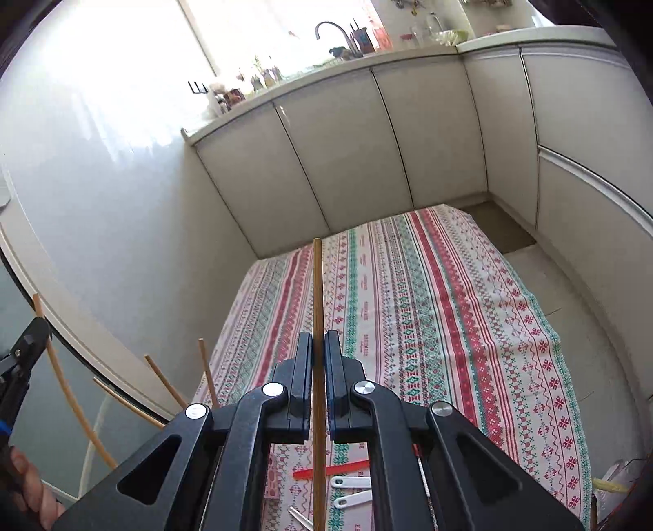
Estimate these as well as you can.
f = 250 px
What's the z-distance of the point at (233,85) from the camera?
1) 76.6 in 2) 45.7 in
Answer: 2)
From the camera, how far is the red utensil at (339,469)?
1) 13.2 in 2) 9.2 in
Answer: 2)
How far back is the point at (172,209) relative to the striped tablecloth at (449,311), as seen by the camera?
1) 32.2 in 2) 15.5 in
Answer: 2)
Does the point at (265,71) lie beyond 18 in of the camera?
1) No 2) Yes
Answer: 2)
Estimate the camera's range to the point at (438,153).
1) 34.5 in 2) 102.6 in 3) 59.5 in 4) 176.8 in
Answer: 1)
